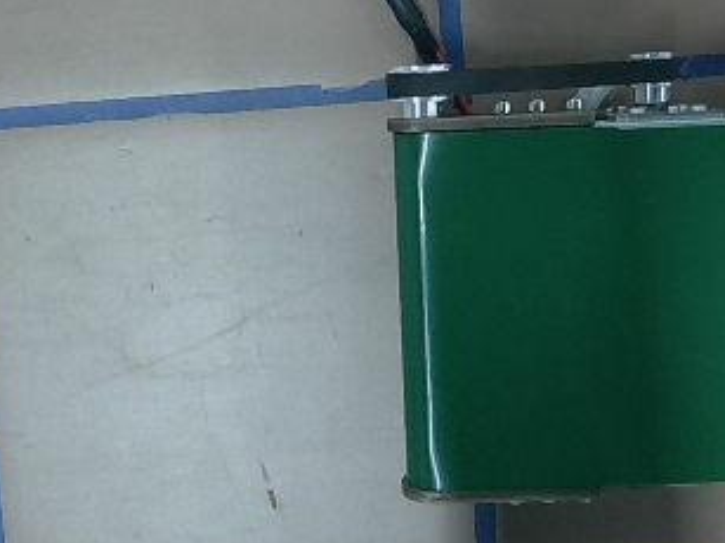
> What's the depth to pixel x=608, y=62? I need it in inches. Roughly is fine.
Its depth is about 18 inches.
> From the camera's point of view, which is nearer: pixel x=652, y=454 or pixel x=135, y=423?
Looks like pixel x=652, y=454.
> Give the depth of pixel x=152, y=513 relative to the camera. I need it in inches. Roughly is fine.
Roughly 21 inches.
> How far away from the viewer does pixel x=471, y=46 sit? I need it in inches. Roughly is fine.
Roughly 20 inches.
